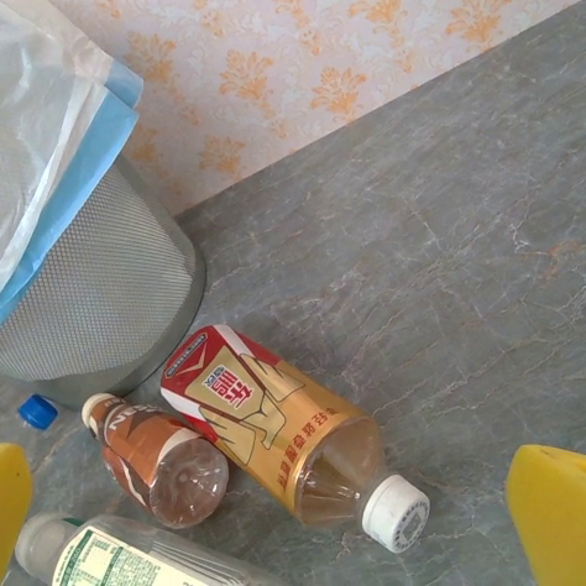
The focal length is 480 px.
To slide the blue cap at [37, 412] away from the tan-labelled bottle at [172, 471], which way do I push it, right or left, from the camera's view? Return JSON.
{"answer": "left"}

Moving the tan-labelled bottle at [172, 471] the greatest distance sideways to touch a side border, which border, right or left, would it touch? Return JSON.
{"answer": "right"}

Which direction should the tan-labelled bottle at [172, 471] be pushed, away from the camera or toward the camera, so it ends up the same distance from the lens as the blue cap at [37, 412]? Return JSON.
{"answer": "away from the camera"}

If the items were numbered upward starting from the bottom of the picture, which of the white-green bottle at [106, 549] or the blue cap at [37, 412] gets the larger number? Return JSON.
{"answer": "the blue cap"}

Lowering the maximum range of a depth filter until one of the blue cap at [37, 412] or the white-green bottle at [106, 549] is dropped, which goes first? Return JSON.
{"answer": "the blue cap"}

